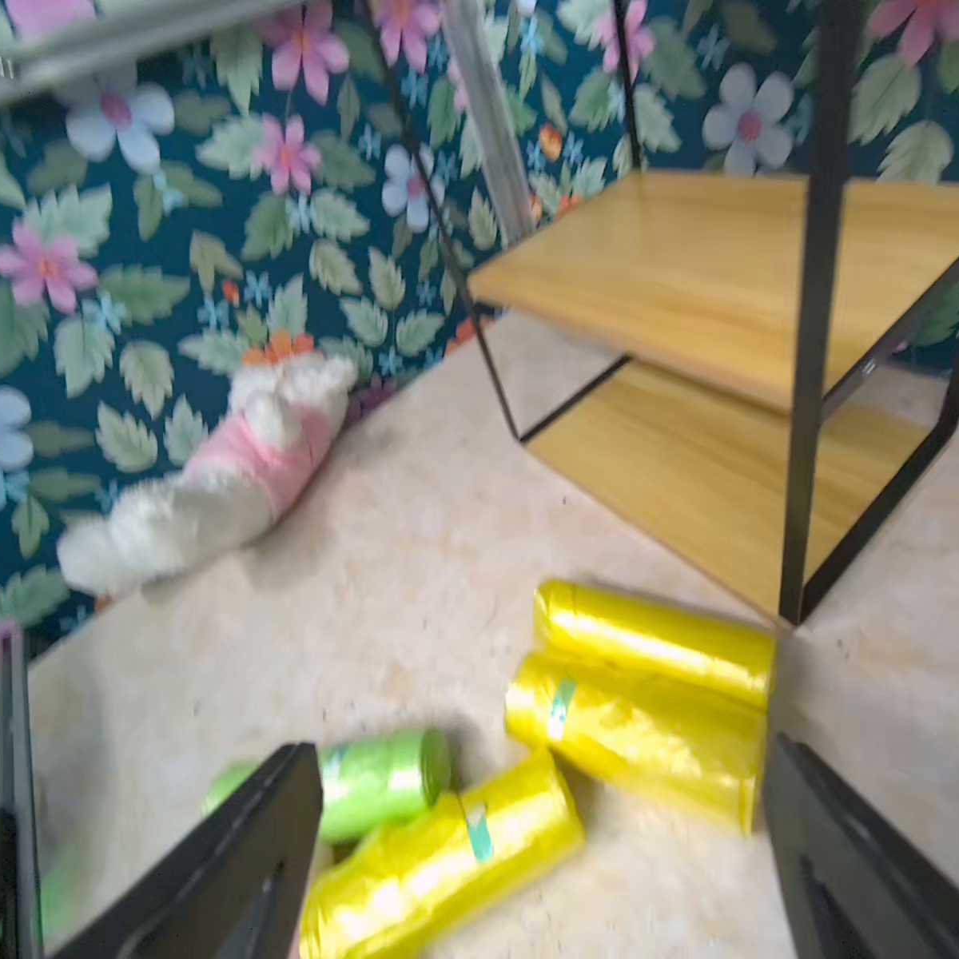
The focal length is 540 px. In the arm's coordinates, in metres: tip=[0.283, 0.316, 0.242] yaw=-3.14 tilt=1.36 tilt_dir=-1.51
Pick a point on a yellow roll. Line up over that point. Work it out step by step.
Yellow roll: pixel (670, 741)
Spot straight below the gripper: below the image
Offset right in the image: about 0.024 m
Offset up in the image: about 0.083 m
Image right, in the arm's axes = (cos(yaw), sin(yaw)) = (cos(-3.14), sin(-3.14)) = (-1.000, -0.002)
Image up, in the arm's axes = (-sin(yaw), cos(yaw)) = (0.002, -1.000)
Move = offset right * image right + offset up * image up = 0.024 * (-1.000, -0.002) + 0.083 * (0.002, -1.000) = (-0.024, -0.083) m
Target = tip + move = (0.283, 0.316) + (-0.024, -0.083) = (0.259, 0.233) m
Length of the move = sqrt((-0.024)^2 + (-0.083)^2) = 0.086 m
Lined up before moving (within 0.02 m)? 0.086 >= 0.02, so no
